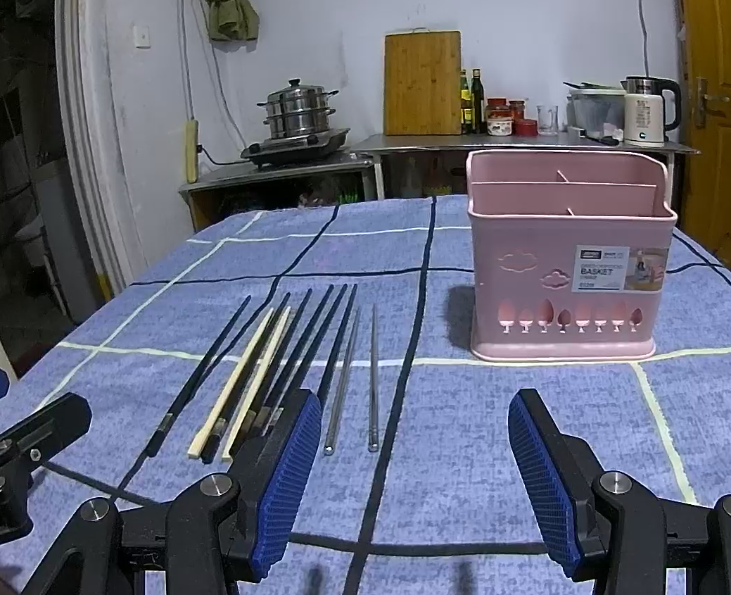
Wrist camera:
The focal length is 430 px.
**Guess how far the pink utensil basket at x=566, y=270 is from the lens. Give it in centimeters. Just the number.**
26.3

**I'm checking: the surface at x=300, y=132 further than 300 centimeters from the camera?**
No.

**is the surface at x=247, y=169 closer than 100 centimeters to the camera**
No.

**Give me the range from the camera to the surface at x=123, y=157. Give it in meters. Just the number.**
1.192

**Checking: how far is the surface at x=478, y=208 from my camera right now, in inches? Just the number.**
11.8

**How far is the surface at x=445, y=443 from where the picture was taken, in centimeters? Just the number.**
23.6

